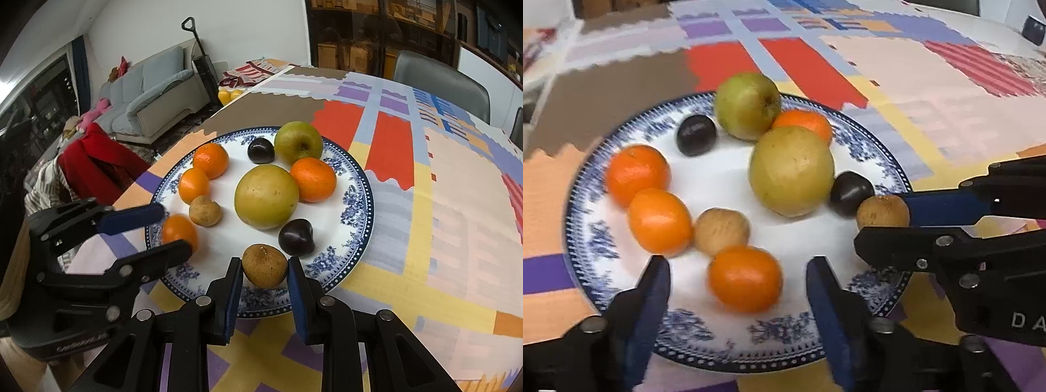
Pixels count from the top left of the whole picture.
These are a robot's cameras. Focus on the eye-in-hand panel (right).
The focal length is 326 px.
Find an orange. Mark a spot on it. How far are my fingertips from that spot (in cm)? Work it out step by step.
Where the fingertips would meet: pixel (737, 266), depth ≈ 13.1 cm
Orange: pixel (744, 279), depth ≈ 13.2 cm
Forward = object depth − fingertip depth = 13.2 − 13.1 = 0.1 cm
Right of the fingertips ≈ 0.3 cm
Down from the fingertips ≈ 0.6 cm
Straight-line distance = √(forward² + right² + down²) = √(0.1² + 0.3² + 0.6²) = 0.7 cm
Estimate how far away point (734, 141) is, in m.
0.237
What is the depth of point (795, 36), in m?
0.406
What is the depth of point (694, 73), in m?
0.324
